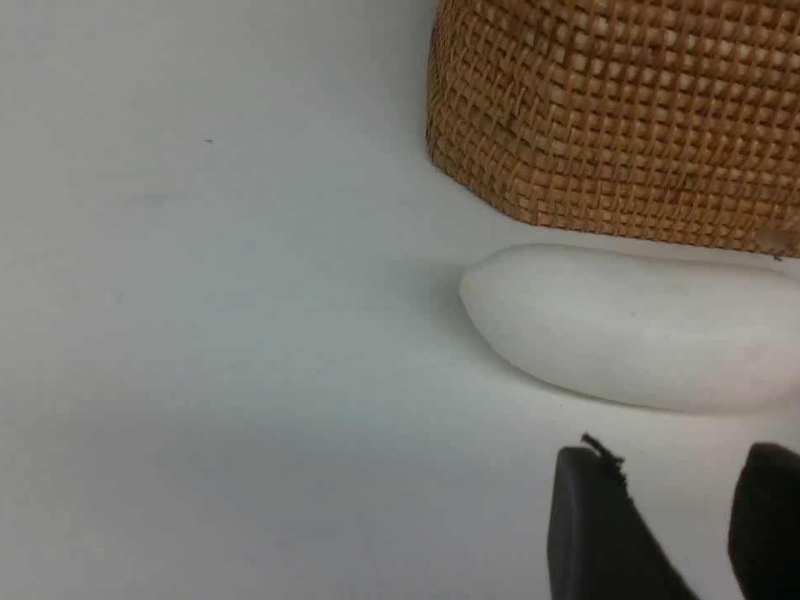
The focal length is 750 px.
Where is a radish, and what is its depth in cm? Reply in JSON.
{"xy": [652, 332], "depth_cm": 24.3}
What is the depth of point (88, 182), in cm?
31.5
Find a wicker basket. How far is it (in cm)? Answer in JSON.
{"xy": [689, 122], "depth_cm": 30.0}
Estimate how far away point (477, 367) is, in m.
0.276
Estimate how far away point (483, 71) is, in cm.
31.6
